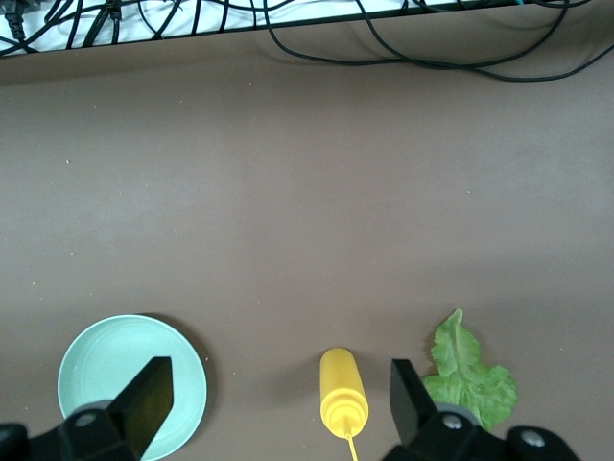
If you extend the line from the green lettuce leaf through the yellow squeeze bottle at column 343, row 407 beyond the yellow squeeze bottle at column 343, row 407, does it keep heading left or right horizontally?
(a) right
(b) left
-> (b)
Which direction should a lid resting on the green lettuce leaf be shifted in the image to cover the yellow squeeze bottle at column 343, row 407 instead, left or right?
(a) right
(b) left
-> (b)
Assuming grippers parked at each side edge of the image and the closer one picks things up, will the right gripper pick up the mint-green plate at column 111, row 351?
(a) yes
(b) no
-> (b)
